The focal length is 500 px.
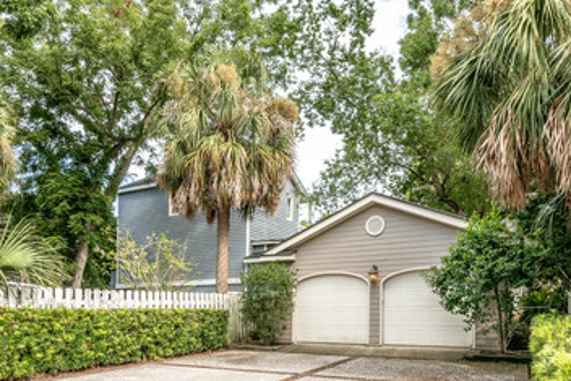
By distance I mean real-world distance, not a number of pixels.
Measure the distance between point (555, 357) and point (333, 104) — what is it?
16.9m

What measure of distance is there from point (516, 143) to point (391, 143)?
484 inches

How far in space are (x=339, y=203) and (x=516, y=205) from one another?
1467 cm

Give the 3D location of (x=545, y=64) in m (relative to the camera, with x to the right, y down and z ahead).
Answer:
(2.63, -1.28, 5.36)

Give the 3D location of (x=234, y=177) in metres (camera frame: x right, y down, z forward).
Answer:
(-1.24, -0.30, 11.81)

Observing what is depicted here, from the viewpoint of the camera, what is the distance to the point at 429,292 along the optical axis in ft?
38.9

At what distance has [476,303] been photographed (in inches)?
367

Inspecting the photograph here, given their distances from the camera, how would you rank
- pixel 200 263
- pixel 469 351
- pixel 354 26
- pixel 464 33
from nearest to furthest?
pixel 464 33, pixel 469 351, pixel 200 263, pixel 354 26

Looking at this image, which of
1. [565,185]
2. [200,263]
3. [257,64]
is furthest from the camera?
[200,263]

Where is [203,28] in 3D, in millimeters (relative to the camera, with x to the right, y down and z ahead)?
(-2897, -5626, 17464)

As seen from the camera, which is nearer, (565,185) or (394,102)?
(565,185)

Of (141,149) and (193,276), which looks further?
(141,149)

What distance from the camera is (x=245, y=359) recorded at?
9.69 m

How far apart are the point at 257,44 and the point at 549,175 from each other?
1420 cm

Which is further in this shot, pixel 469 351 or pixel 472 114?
pixel 469 351

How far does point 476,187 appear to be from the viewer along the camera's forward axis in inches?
629

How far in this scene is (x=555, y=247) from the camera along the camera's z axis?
824cm

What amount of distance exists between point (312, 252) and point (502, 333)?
194 inches

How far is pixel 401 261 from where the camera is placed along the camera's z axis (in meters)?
12.2

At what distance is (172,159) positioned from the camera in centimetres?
1233

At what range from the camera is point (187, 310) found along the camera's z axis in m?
10.3

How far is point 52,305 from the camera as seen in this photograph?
735 centimetres

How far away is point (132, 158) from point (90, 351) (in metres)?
11.8
